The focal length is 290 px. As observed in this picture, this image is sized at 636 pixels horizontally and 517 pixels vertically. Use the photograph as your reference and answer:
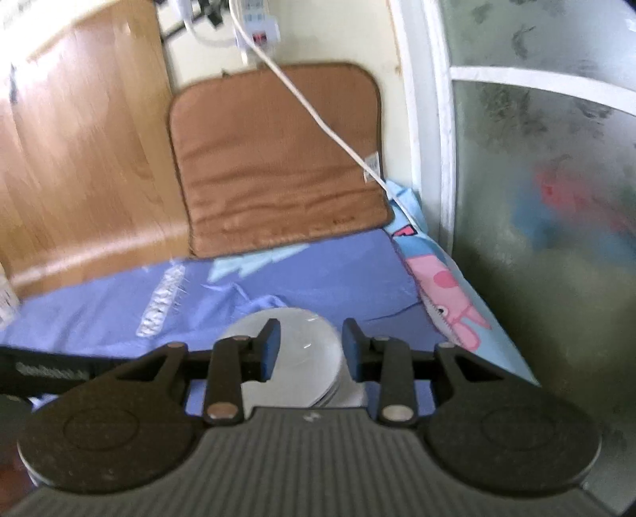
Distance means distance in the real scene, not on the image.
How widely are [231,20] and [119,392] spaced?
53.7 cm

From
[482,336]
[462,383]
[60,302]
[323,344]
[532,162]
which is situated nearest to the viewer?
[462,383]

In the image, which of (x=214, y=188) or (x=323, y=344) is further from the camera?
(x=214, y=188)

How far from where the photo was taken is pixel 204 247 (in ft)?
1.717

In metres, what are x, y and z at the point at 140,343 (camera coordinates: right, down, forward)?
(-0.214, 0.118, 0.319)

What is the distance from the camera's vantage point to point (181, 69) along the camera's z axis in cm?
41.1

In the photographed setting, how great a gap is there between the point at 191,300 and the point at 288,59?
1.366ft

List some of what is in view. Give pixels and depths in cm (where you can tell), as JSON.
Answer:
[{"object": "white cable", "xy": [318, 118]}, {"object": "brown mat", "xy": [278, 158], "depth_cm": 49.8}, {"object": "cartoon-print sheet", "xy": [448, 294], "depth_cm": 30.1}, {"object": "wooden board", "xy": [78, 158], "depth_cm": 44.7}]

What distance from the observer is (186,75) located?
16.46 inches

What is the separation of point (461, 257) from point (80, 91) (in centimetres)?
84.7

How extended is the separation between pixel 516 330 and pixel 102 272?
0.837 metres

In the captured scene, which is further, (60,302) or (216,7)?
(60,302)

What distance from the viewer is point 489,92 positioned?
1.044 ft

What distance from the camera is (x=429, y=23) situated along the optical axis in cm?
36.1

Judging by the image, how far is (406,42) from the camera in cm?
39.8

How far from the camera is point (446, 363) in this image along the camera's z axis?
0.238 feet

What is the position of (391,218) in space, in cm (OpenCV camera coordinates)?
(14.1, -5.5, 49.0)

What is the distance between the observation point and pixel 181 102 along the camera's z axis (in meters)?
0.427
